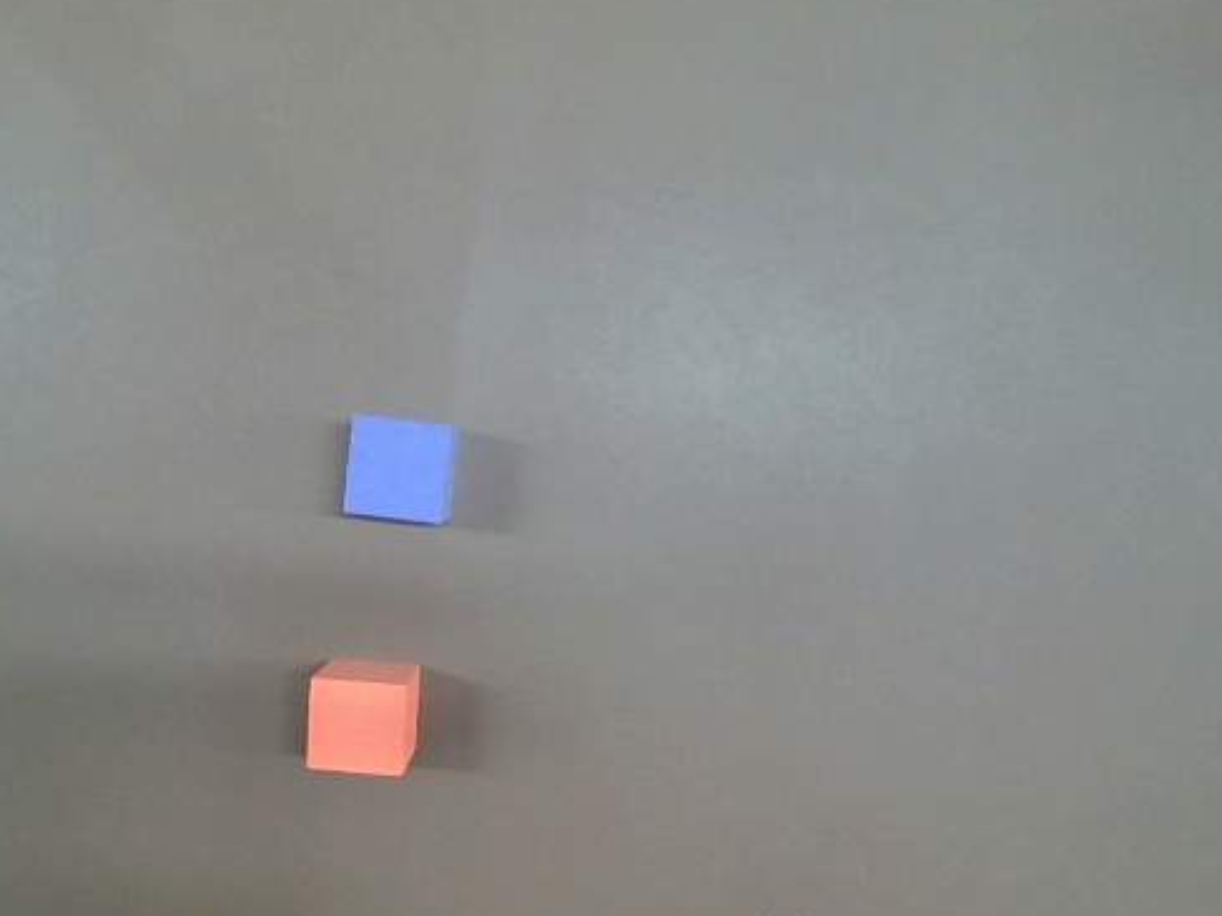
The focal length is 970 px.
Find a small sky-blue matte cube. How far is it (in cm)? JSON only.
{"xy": [402, 460], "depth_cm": 59.2}
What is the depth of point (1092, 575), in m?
0.65
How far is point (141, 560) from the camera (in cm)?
66.9
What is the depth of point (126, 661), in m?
0.68
